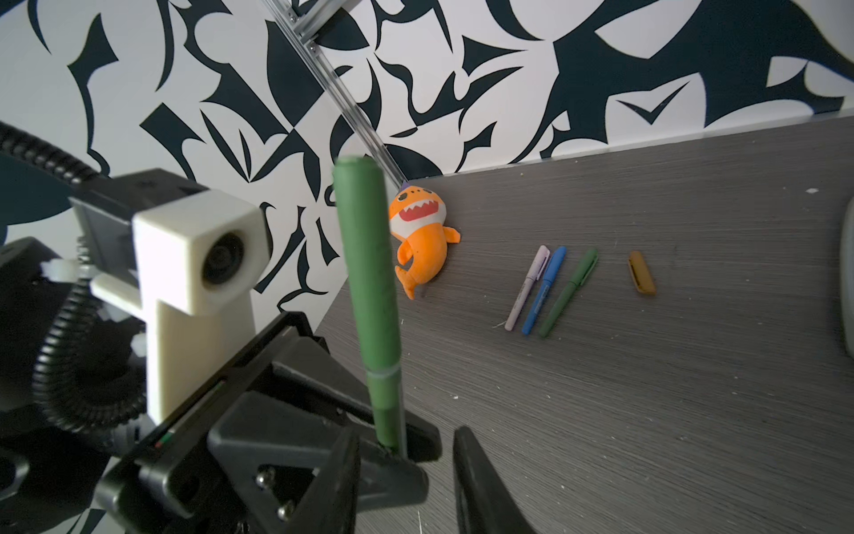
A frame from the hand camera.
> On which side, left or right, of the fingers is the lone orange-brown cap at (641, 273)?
Right.
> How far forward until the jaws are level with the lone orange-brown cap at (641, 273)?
Roughly 257 mm.
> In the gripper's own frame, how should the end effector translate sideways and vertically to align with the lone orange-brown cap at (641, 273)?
287 mm right and 78 mm down.
